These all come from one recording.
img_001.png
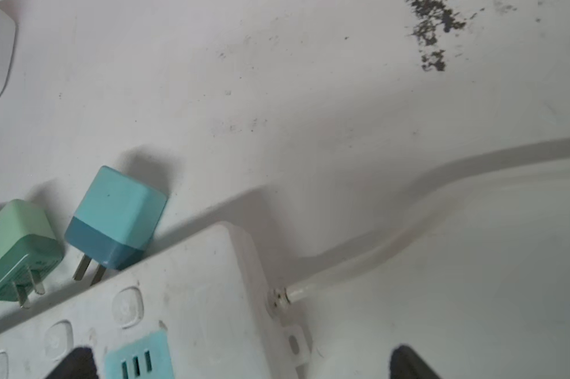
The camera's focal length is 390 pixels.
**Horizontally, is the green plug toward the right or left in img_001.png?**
Left

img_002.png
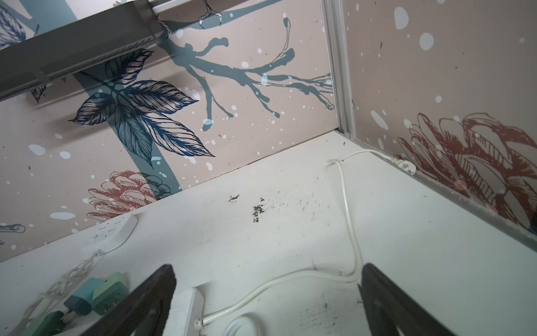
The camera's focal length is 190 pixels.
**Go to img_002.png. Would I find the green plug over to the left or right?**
Left

